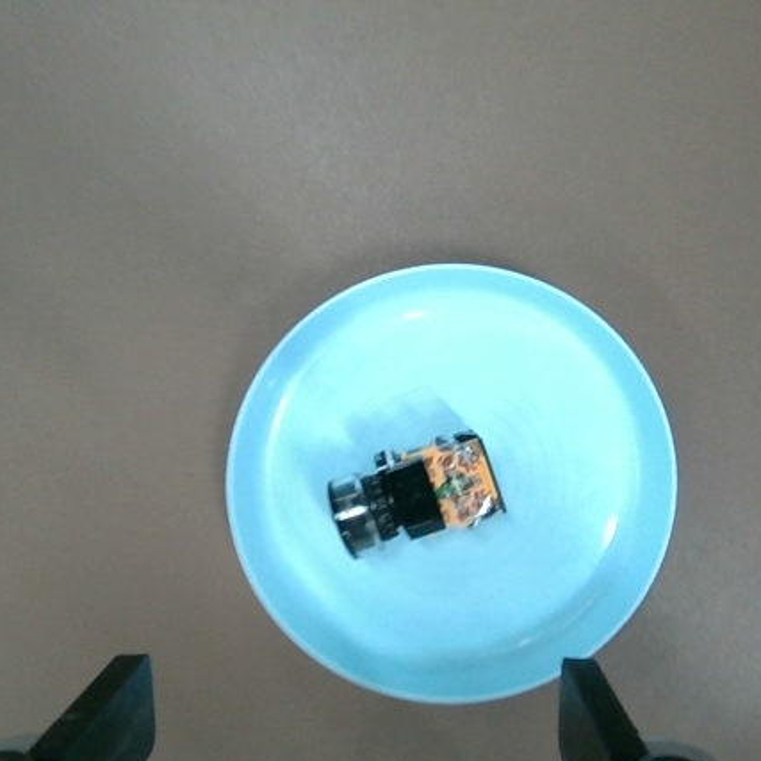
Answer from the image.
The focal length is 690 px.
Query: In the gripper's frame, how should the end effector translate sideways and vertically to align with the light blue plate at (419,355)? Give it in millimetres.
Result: 19 millimetres right, 84 millimetres up.
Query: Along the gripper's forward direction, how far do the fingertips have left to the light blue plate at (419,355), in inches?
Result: 5.5 inches.
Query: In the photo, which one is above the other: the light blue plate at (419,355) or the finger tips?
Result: The light blue plate at (419,355).
